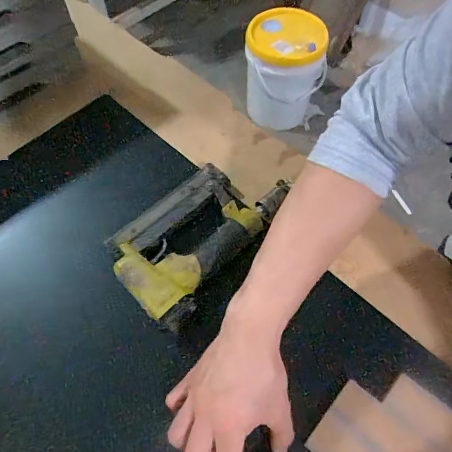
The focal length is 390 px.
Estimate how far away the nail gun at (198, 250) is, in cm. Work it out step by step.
Opposite edges: (285, 180), (162, 326)
Real span ~ 23.6 cm
Apparent span = sqrt((285 - 162)**2 + (326 - 180)**2) = 191 px
Distance = focal length * real span / apparent span = 390 * 23.6 / 191 = 48.2 cm
